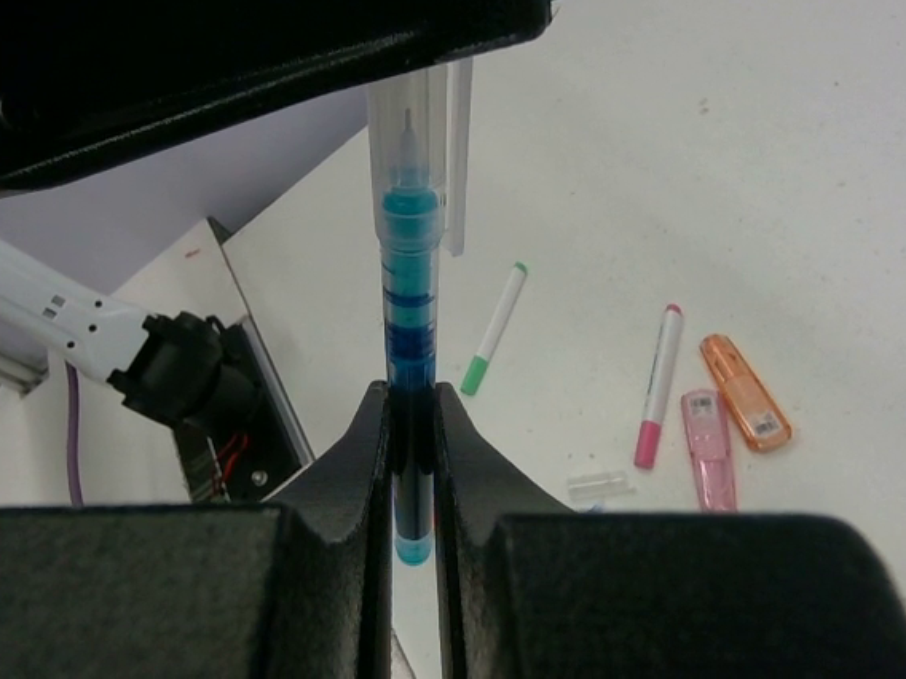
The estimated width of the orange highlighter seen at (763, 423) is 0.024 m.
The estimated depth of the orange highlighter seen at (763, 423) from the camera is 0.390 m.
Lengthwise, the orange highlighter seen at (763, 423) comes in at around 0.083 m.
